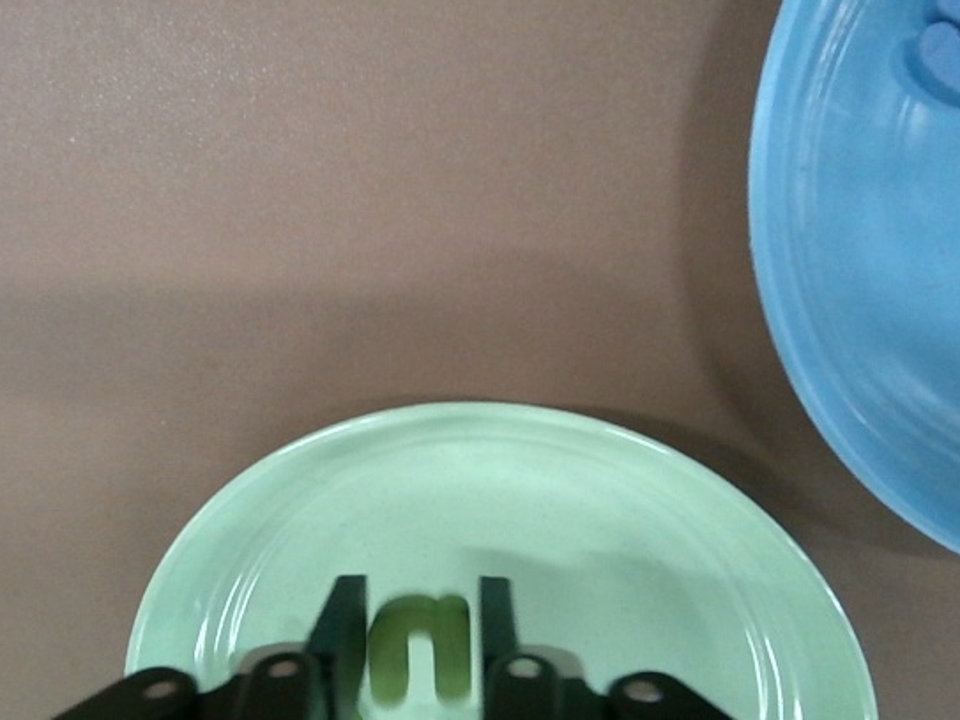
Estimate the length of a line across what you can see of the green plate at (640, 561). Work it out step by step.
True span ≈ 17.2 cm
Edges: (142, 602), (835, 599)
Span in the image = √((835 - 142)² + (602 - 599)²) = 693 px
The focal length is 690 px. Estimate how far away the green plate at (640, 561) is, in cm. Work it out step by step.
Distance from the camera = focal length × true span / span in the image = 690 × 17.2 / 693 = 17.1 cm
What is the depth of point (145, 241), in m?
0.18
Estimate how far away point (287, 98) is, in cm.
17.2
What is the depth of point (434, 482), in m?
0.19
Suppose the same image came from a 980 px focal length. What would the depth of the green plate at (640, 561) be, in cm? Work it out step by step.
Distance from the camera = focal length × true span / span in the image = 980 × 17.2 / 693 = 24.3 cm
